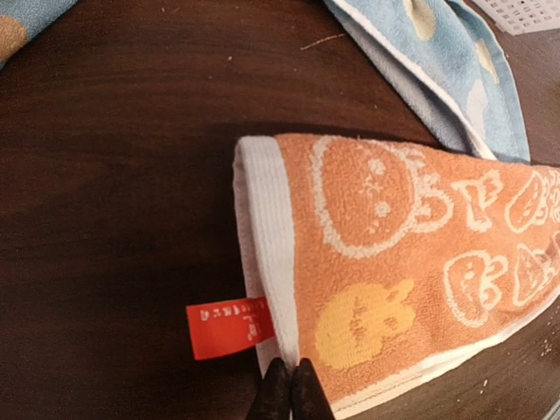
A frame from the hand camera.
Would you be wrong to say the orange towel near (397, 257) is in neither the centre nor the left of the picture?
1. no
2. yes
1
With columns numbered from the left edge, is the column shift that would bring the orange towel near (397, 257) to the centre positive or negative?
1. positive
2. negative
2
